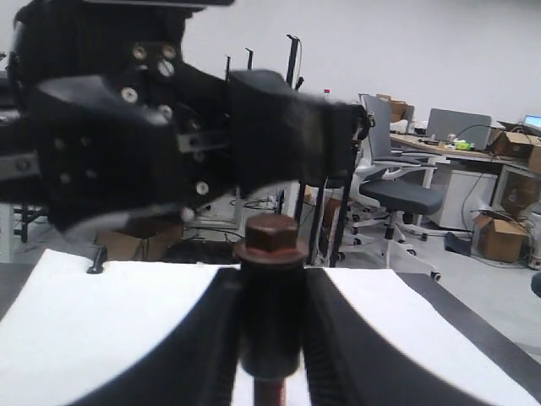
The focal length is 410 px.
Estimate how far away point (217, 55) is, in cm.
461.3
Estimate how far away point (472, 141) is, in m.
3.757
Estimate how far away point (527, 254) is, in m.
3.207
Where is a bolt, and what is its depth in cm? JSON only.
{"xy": [128, 93], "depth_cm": 16.3}
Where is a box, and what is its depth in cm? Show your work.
Location: (499, 238)
Endpoints: (473, 234), (521, 245)
Size in pixels = sqrt((521 - 473)**2 + (245 - 234)**2) = 49 px
True size ~ 37.7 cm
Depth = focal length * true size / size in pixels = 410 * 37.7 / 49 = 315.4 cm
